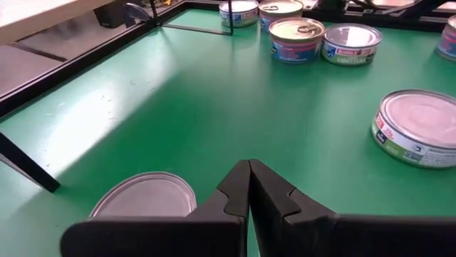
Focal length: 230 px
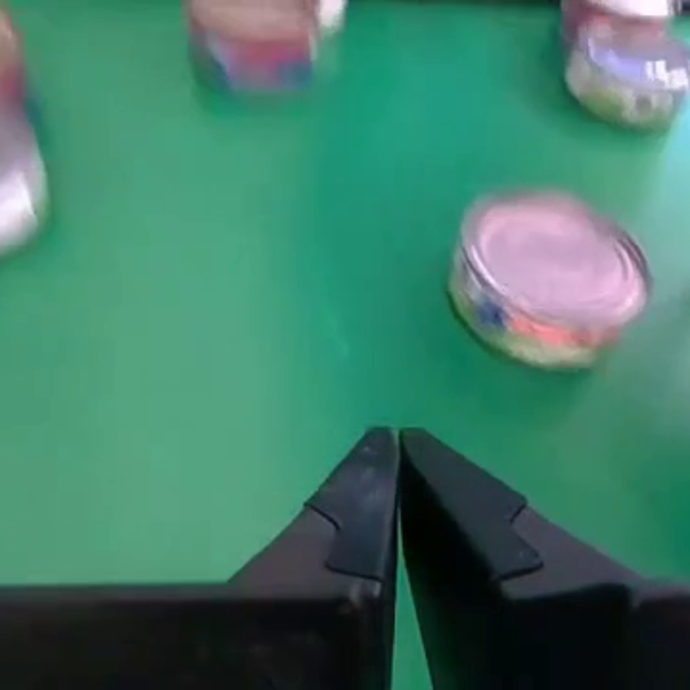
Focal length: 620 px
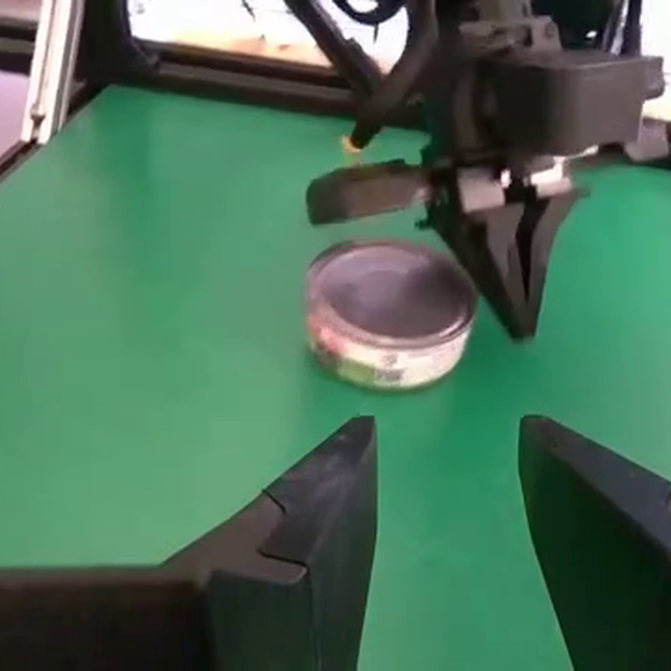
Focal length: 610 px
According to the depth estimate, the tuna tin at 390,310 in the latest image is 28.8 centimeters from the camera.
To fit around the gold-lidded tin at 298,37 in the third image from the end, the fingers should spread 7.5 centimeters.
